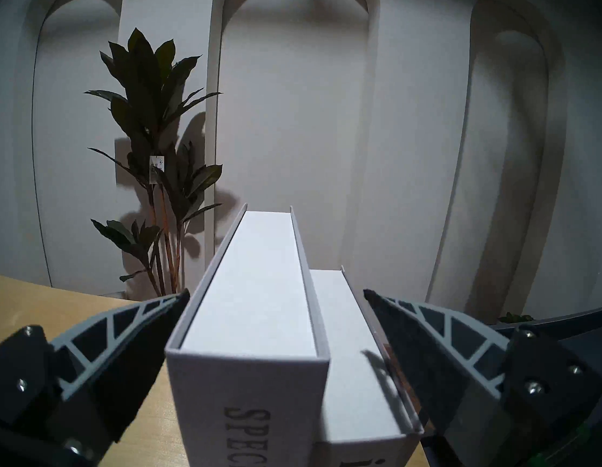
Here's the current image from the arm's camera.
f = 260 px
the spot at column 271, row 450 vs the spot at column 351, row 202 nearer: spot at column 271, row 450
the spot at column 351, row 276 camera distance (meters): 1.5
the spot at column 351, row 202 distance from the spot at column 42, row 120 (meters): 2.0
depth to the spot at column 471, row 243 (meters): 1.7
